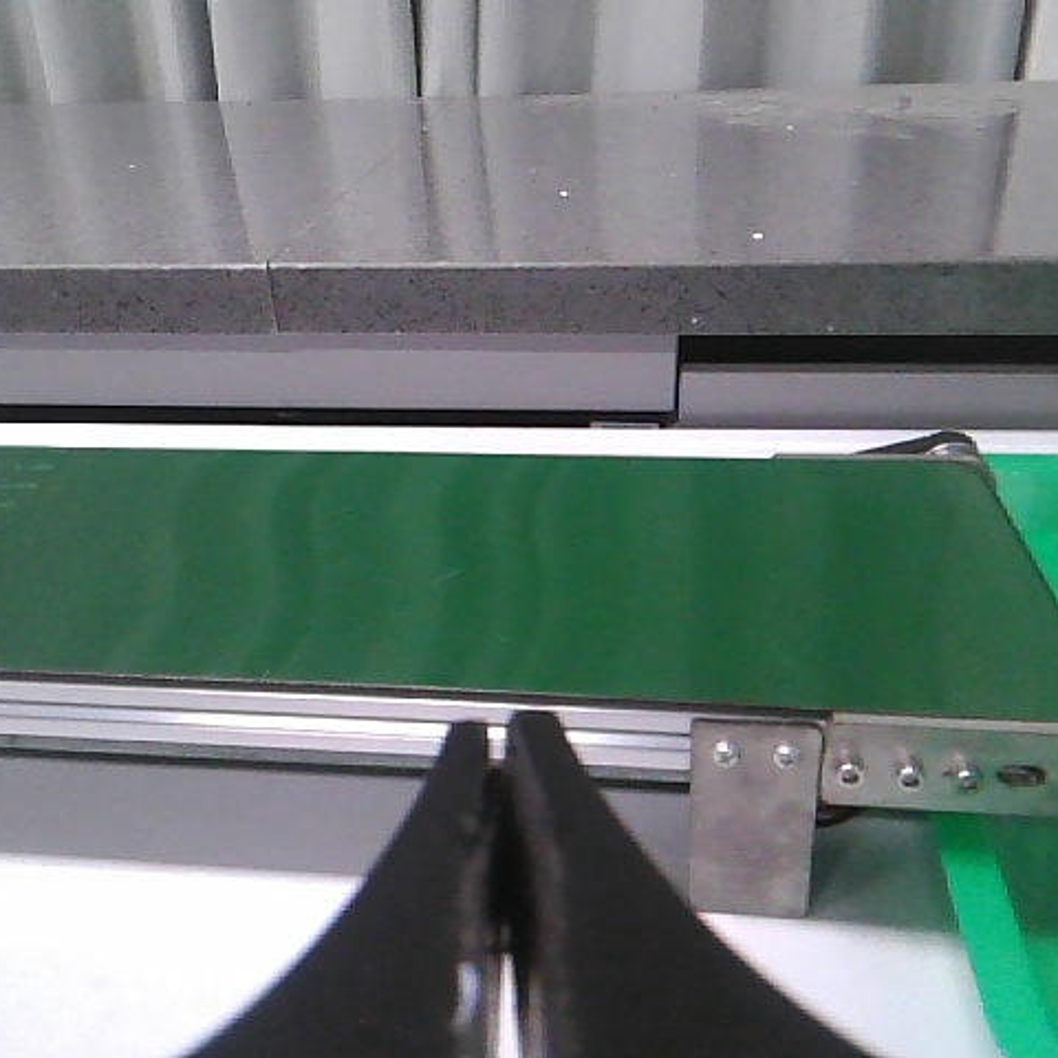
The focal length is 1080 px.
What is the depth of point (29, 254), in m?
0.627
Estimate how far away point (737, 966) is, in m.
0.070
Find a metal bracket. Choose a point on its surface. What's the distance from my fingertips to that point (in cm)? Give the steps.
Where the fingertips would meet: at (521, 801), depth ≈ 11.7 cm
Metal bracket: at (752, 765), depth ≈ 29.3 cm
Forward = object depth - fingertip depth = 29.3 - 11.7 = 17.6 cm
Right of the fingertips ≈ 6.7 cm
Down from the fingertips ≈ 3.9 cm
Straight-line distance = √(forward² + right² + down²) = √(17.6² + 6.7² + 3.9²) = 19.2 cm
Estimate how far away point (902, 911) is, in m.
0.318
